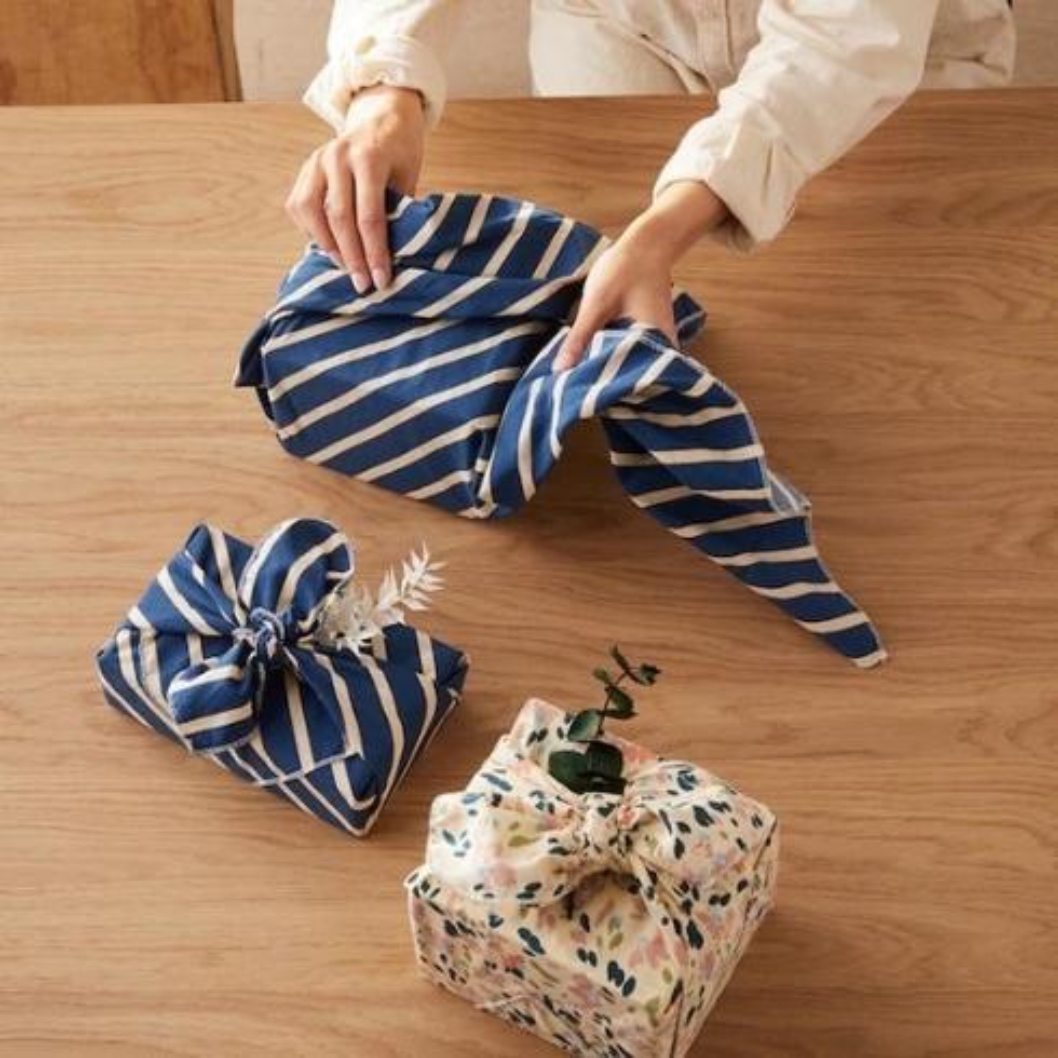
Along the viewing direction, how far away is the dried white flower sprig at (381, 607)? Answer in a sentence.
Answer:
It's roughly 1.90 metres from the lens.
I'd like to know which is nearer the camera: the green eucalyptus sprig at (590, 730) or the shirt cuff at (739, 178). Tell me briefly.
Answer:
The green eucalyptus sprig, by the look of it.
How much distance separates the camera from the tied knot at (607, 830)? Answer in a sentence.
Answer:
That's 1.68 metres.
Depth to the spot at (972, 191), please. Tell me briefly.
Answer:
2.34 metres or so.
